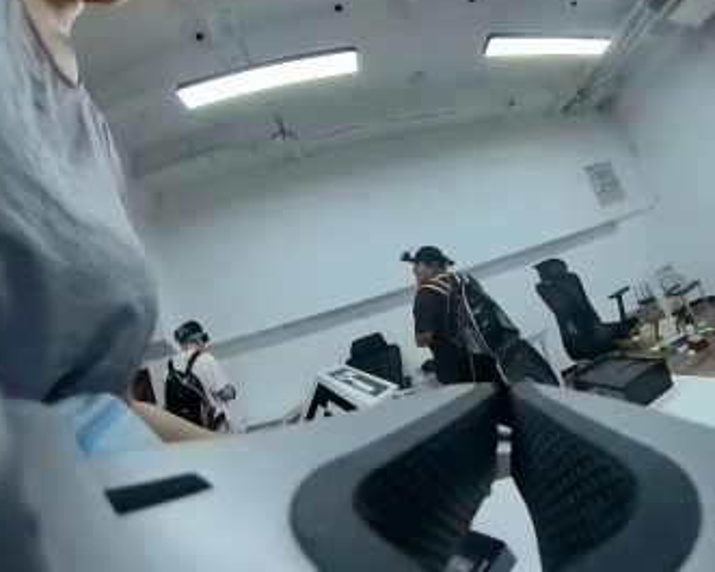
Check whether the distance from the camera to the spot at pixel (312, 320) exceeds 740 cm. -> no
